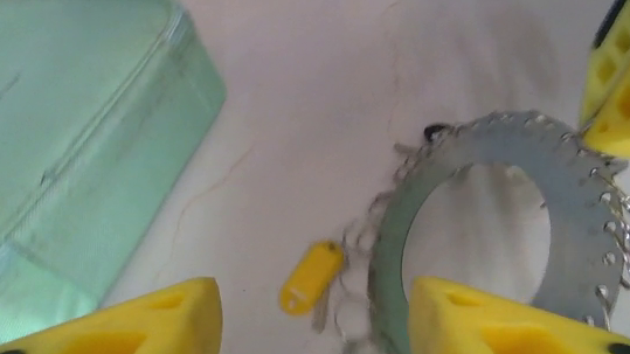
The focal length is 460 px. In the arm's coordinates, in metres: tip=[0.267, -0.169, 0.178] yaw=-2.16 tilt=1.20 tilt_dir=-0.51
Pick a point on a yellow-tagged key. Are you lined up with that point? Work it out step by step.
Yellow-tagged key: pixel (312, 277)
Where the gripper would land if it went straight down: below the image
Gap right in the image ≈ -0.031 m
Gap up in the image ≈ 0.079 m
Image right, in the arm's axes = (cos(yaw), sin(yaw)) = (cos(-2.16), sin(-2.16)) = (-0.556, -0.831)
Image up, in the arm's axes = (-sin(yaw), cos(yaw)) = (0.831, -0.556)
Move = gap right × image right + gap up × image up = -0.031 × (-0.556, -0.831) + 0.079 × (0.831, -0.556) = (0.083, -0.018) m
New position = tip + move = (0.267, -0.169) + (0.083, -0.018) = (0.350, -0.187) m
Distance to move = √(0.083² + (-0.018)²) = 0.085 m
Lined up (within 0.02 m)? 0.085 ≥ 0.02, so no
